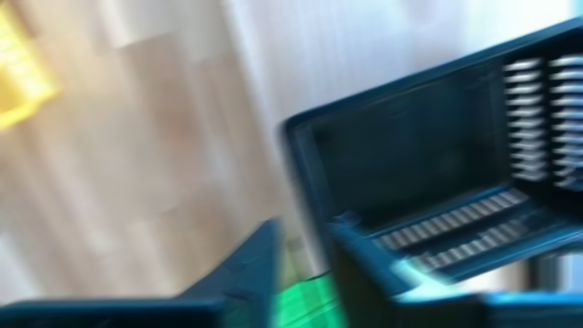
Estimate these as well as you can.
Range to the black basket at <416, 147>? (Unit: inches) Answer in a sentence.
The camera's distance to the black basket at <416, 147> comes out to 8.0 inches.
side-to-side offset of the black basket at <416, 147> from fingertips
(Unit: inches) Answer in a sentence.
The off-center distance of the black basket at <416, 147> from the gripper centerline is 3.2 inches to the right.
